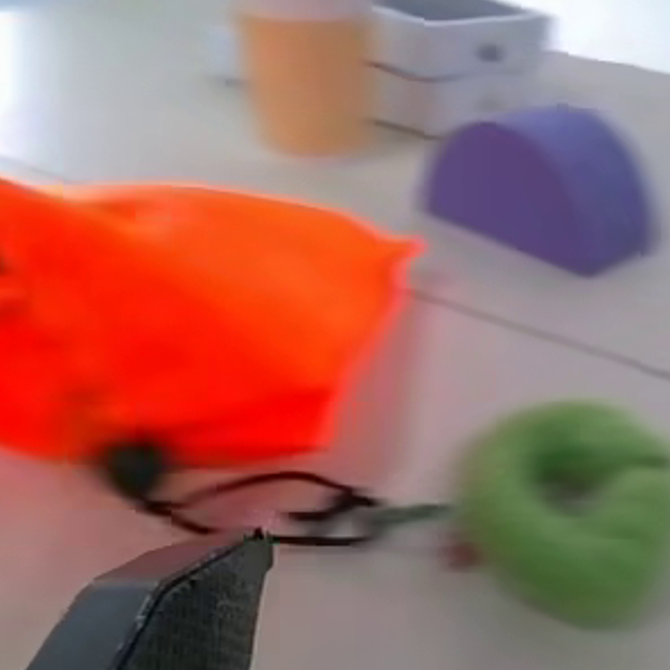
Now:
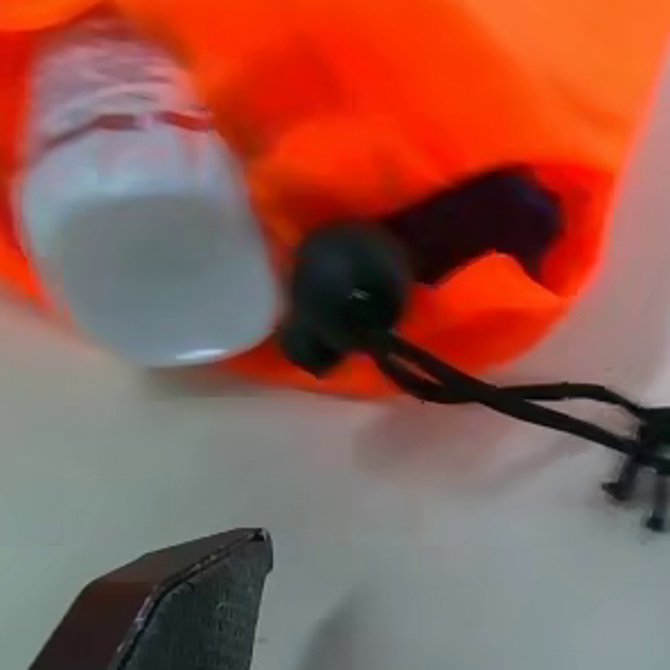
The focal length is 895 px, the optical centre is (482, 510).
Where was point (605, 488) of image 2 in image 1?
[309, 543]
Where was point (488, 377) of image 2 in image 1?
[230, 499]
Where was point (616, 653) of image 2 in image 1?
[319, 631]
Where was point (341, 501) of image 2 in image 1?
hidden
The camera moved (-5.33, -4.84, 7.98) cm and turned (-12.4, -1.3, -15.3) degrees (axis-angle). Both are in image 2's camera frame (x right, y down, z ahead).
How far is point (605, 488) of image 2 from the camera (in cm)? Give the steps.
In image 1: (309, 543)
Lens distortion: small
With the camera's turn undone = (309, 543) rotated by (12.4, 1.3, 15.3) degrees = (350, 305)
Shift in x = 350 − 605 = -255 px
Pixels from centre = 350 − 482 = -132 px
Depth = (focal length × move right − pixels from centre × move ahead) ÷ shift = (895 × (-5.33) − (-132) × 7.98) ÷ (-255) = (-4770.35 − (-1053.36)) ÷ (-255) = -3716.99 ÷ (-255) = 14.6 cm
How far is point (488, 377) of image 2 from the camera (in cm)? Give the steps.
In image 1: (230, 499)
Lens distortion: small
With the camera's turn undone = (230, 499) rotated by (12.4, 1.3, 15.3) degrees = (282, 238)
Shift in x = 282 − 488 = -206 px
Pixels from centre = 282 − 482 = -200 px
Depth = (focal length × move right − pixels from centre × move ahead) ÷ shift = (895 × (-5.33) − (-200) × 7.98) ÷ (-206) = (-4770.35 − (-1596)) ÷ (-206) = -3174.35 ÷ (-206) = 15.4 cm
